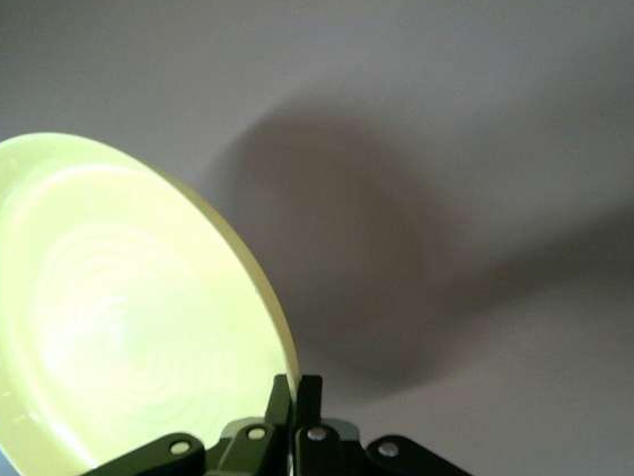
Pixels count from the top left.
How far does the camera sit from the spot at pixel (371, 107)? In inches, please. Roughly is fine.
9 in.
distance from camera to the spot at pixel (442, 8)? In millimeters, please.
Close to 208 mm.
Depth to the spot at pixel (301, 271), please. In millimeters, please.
Around 286 mm.
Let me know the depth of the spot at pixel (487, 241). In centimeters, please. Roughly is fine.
The camera is 23 cm from the spot at pixel (487, 241).
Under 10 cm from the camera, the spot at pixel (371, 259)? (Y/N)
N.
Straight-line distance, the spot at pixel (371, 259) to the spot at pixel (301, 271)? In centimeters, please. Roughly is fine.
Around 5 cm, point to point.
